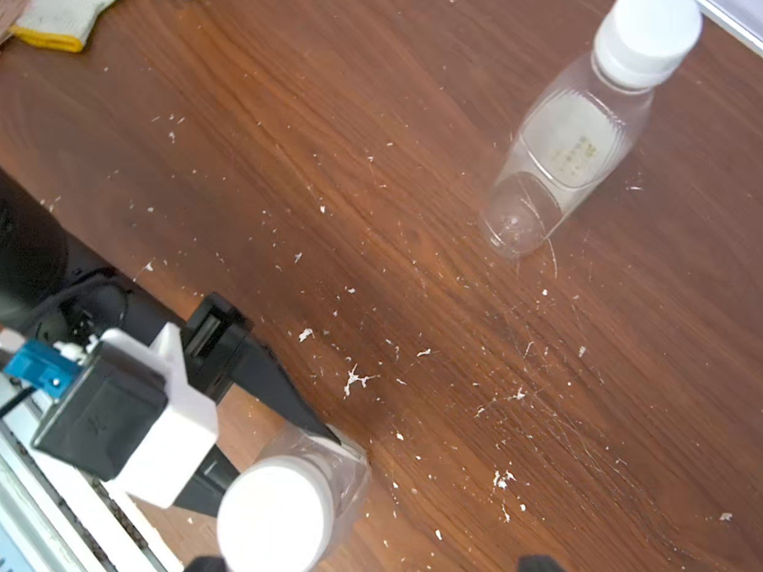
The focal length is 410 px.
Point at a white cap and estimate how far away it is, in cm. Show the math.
Pixel: (648, 34)
Edges: (612, 8), (680, 61)
Apparent size = √((680 − 612)² + (61 − 8)²) = 86 px
Actual size ≈ 3.9 cm
Depth = focal length × actual size ÷ apparent size = 410 × 3.9 ÷ 86 = 18.6 cm
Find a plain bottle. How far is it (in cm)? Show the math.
Pixel: (582, 127)
Edges: (547, 88), (628, 152)
Apparent size = √((628 − 547)² + (152 − 88)²) = 103 px
Actual size ≈ 6.1 cm
Depth = focal length × actual size ÷ apparent size = 410 × 6.1 ÷ 103 = 24.3 cm
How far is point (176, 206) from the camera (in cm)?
39.6
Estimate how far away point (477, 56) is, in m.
0.436
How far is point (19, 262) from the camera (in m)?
0.169
